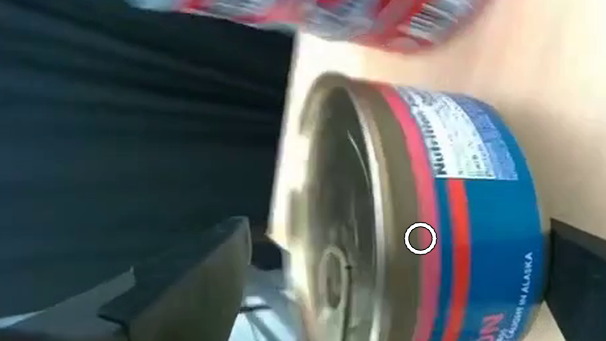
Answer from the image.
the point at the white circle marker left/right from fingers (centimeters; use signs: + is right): +0.3
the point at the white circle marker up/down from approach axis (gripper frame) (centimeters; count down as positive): -1.6
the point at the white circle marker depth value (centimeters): 7.9
